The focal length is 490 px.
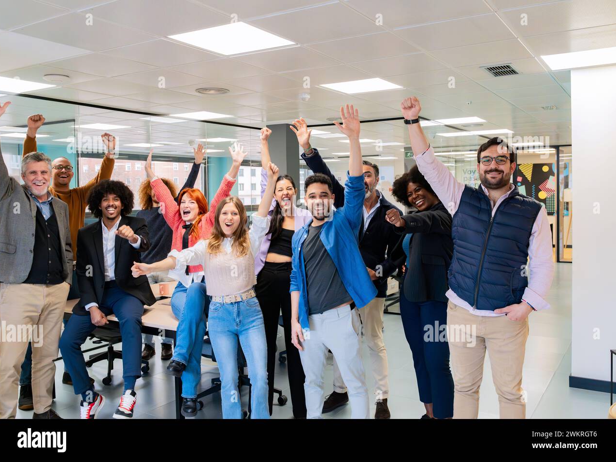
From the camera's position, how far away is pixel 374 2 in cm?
292

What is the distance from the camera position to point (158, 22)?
3254mm

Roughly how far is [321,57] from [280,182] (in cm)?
156

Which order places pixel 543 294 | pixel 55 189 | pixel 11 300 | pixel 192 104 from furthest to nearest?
pixel 192 104, pixel 55 189, pixel 11 300, pixel 543 294

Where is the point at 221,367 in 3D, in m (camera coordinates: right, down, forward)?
(-0.48, 0.75, 2.68)

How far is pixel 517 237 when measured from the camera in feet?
7.23

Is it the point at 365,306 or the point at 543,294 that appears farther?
the point at 365,306

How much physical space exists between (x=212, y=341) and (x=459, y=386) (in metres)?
1.33

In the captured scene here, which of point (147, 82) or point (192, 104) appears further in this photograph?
point (192, 104)

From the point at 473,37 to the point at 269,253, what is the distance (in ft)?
7.29

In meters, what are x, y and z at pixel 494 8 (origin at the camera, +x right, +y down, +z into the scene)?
(1.16, -1.38, 3.02)

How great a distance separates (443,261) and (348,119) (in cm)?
97

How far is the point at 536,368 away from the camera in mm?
4402

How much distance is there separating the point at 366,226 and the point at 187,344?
134cm

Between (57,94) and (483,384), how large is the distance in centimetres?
541

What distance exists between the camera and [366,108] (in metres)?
6.69

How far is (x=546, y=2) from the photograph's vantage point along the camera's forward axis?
2901 mm

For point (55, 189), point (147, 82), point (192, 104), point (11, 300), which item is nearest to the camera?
point (11, 300)

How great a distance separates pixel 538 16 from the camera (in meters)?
3.14

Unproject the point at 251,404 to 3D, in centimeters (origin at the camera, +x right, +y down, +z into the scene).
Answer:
(-31, 96, 269)

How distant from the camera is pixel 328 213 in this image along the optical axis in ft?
8.63

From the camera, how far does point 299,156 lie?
9008 millimetres
